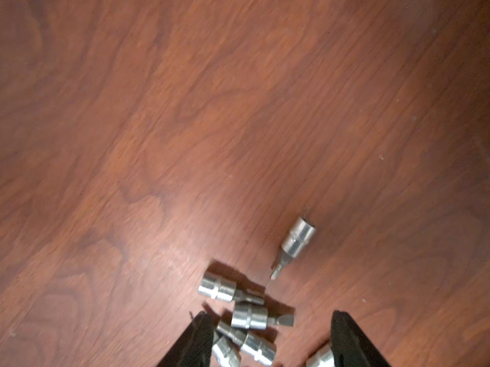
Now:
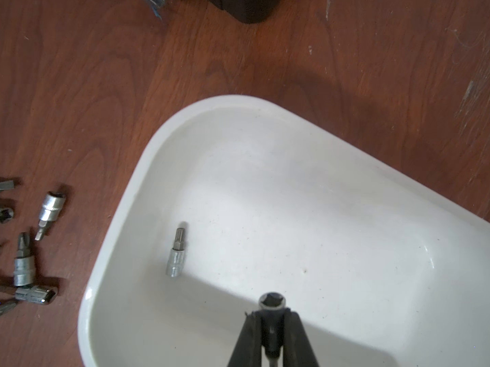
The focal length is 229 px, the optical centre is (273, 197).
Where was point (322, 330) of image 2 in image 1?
out of view
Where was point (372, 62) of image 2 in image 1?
out of view
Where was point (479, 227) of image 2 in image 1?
out of view
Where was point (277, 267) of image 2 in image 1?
out of view
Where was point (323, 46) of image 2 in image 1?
out of view
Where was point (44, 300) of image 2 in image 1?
out of view
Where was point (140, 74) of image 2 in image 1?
[486, 243]
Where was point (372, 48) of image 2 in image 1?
out of view
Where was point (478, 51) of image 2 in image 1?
out of view
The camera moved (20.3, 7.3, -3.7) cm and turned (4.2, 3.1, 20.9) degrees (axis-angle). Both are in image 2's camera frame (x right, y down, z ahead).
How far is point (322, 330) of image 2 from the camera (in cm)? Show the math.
Same point in image 1: out of view, so can't triangulate
Depth by eye ~ 19.7 cm
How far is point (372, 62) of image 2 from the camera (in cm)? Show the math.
Same point in image 1: out of view, so can't triangulate
Depth by eye ~ 18.7 cm
